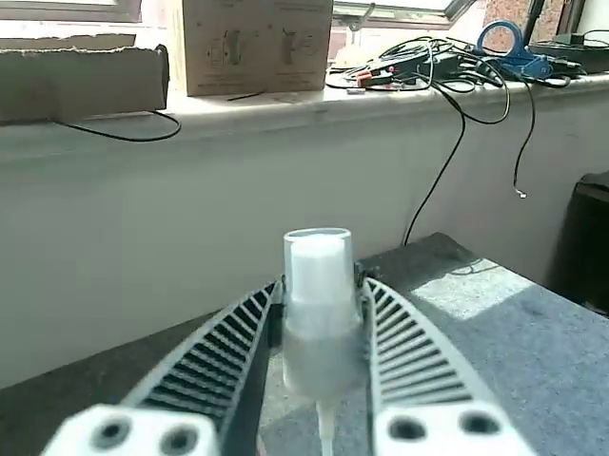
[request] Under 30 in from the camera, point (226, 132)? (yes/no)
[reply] Yes.
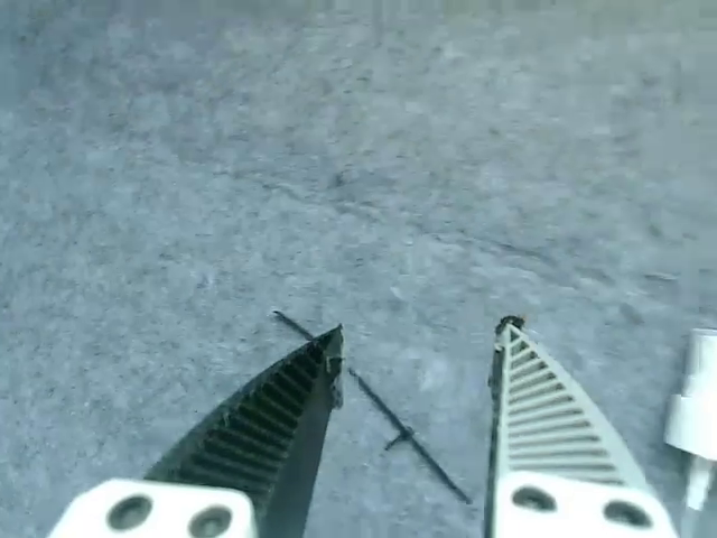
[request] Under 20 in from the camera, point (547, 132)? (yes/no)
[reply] Yes.
